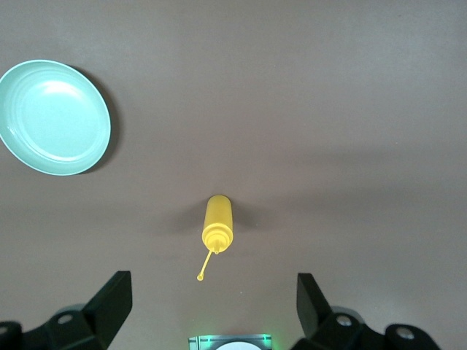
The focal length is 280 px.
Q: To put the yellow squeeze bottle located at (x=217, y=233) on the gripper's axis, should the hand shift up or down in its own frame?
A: down
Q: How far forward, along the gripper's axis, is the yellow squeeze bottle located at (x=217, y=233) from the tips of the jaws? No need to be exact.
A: 25 centimeters
